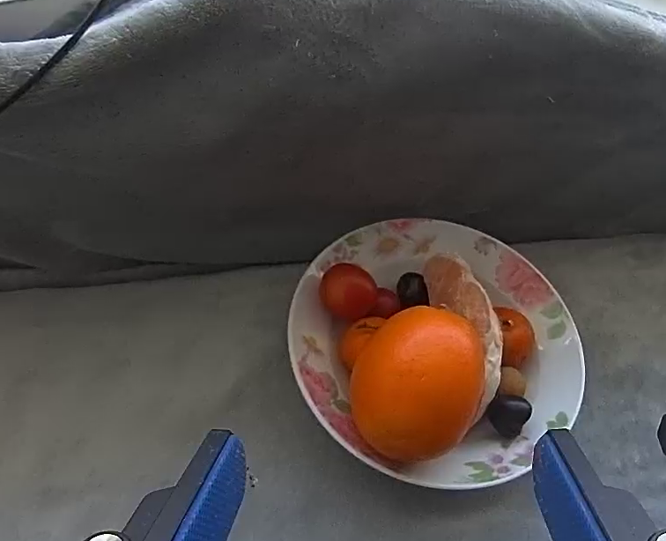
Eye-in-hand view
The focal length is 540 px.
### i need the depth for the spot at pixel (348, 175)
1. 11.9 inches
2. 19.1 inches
1. 11.9 inches

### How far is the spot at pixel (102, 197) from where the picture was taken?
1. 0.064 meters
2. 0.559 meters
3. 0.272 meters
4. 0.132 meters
3. 0.272 meters

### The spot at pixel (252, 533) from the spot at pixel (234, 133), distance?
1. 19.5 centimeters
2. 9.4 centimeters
1. 19.5 centimeters

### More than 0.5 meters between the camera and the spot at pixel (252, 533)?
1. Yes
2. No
2. No

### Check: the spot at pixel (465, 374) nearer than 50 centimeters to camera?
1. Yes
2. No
1. Yes

